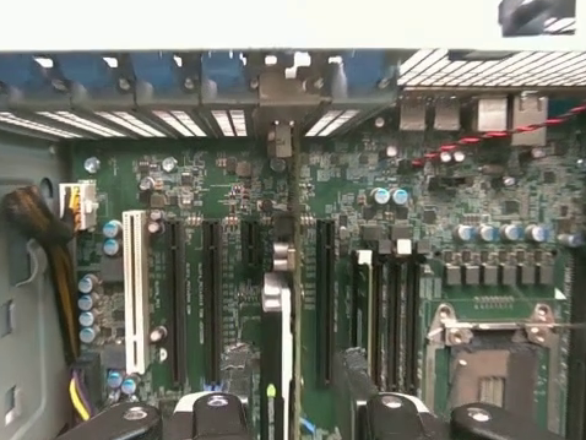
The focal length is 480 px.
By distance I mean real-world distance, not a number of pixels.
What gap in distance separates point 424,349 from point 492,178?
10.2cm

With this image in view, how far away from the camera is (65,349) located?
25.3 cm

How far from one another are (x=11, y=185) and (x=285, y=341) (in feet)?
0.44

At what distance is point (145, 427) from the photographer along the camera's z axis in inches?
3.48

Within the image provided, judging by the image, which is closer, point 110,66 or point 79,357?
point 110,66

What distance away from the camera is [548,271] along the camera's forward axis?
0.889 feet

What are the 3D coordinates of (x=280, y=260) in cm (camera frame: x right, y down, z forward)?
(-0.6, 1.7, 20.7)

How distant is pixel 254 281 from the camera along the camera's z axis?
0.26 meters

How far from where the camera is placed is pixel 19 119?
0.563 feet

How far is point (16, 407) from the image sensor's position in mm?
204

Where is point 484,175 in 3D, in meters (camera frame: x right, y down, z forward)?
(0.105, -0.024, 0.270)

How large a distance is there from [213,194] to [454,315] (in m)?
0.15

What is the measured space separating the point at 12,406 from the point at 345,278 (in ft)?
0.56

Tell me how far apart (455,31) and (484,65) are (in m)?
0.09

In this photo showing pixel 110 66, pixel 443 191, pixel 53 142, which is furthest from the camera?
pixel 443 191

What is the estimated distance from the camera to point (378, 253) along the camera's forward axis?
0.25 metres

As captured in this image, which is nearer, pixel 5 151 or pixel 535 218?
pixel 5 151

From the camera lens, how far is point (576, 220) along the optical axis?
275mm

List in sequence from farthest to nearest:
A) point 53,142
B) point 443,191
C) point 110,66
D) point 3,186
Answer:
point 443,191 > point 53,142 > point 3,186 > point 110,66

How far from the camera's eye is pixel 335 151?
0.863 ft

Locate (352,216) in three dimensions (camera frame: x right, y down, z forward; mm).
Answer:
(32, -2, 266)

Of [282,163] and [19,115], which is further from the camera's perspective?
[282,163]

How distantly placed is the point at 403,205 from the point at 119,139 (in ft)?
0.52
